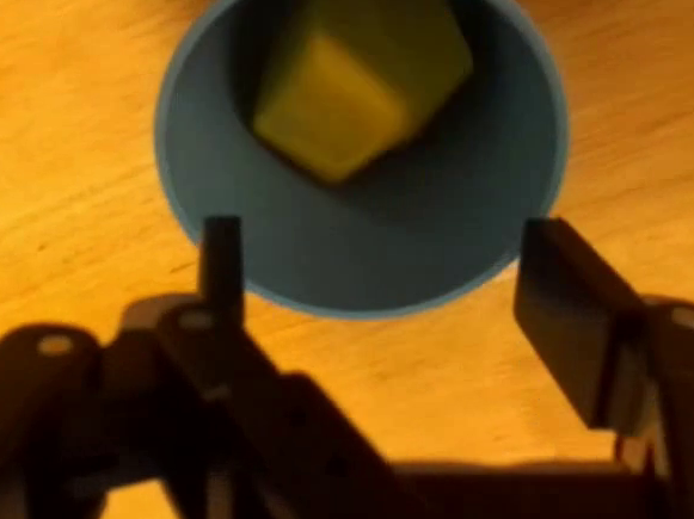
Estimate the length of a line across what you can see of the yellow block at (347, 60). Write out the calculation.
True span ≈ 4.3 cm
Opposite edges: (288, 20), (433, 119)
Apparent span = √((433 - 288)² + (119 - 20)²) = 176 px
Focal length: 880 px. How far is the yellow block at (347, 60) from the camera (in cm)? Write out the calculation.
Depth = focal length · true span / apparent span = 880 · 4.3 / 176 = 21.5 cm
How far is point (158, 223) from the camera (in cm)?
27.7
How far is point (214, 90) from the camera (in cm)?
21.0
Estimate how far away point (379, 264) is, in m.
0.198
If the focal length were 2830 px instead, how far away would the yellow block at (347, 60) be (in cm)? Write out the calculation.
Depth = focal length · true span / apparent span = 2830 · 4.3 / 176 = 69.1 cm
